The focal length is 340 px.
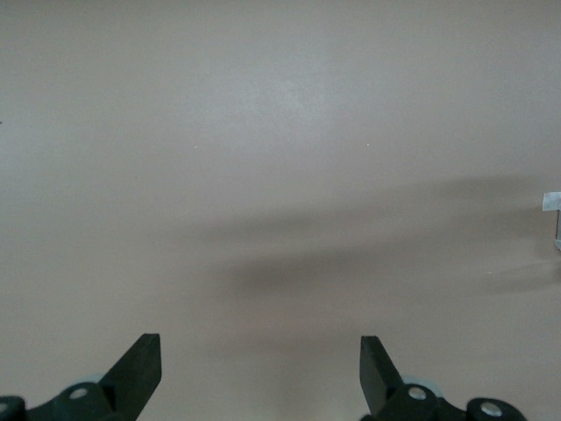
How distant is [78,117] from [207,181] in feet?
0.75

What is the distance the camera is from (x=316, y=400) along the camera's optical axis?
24.78 inches

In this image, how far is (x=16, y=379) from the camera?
62.6 centimetres

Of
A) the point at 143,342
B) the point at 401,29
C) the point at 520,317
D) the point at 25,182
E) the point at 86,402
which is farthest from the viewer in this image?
the point at 520,317

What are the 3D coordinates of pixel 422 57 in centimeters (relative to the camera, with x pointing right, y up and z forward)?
(21.5, 24.1, 51.9)

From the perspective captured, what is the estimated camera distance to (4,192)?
22.14 inches

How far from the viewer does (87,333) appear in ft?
2.00

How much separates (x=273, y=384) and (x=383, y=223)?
357 mm

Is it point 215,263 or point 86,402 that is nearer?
point 86,402

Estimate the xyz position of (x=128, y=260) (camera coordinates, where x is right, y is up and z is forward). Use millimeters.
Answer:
(-267, -80, 583)

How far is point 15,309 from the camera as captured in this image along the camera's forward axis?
0.60 meters

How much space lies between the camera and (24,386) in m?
0.63

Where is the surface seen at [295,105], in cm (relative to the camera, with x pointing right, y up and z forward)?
(2.0, 17.1, 53.4)

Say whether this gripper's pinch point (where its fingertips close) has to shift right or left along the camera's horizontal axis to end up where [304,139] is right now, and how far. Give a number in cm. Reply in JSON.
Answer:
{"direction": "right", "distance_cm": 4.4}

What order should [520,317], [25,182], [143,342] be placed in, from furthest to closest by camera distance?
[520,317], [25,182], [143,342]

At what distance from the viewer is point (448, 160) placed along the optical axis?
54.8 centimetres

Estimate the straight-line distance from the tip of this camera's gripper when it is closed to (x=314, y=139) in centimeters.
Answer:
42.5

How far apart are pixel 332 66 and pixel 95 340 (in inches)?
24.62

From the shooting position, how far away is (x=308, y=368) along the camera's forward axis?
2.027 ft

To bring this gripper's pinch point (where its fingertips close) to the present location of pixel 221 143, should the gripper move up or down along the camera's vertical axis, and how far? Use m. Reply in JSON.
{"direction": "up", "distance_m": 0.176}

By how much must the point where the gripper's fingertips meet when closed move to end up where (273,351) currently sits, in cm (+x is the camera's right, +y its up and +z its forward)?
(-0.7, -18.5, 44.8)

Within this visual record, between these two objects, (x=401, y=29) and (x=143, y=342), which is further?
(x=401, y=29)

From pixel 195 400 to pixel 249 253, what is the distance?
307 millimetres

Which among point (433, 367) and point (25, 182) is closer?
point (25, 182)

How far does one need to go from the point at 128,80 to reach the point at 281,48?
0.802ft

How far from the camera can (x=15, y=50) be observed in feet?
1.71

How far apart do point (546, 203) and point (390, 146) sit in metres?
0.28
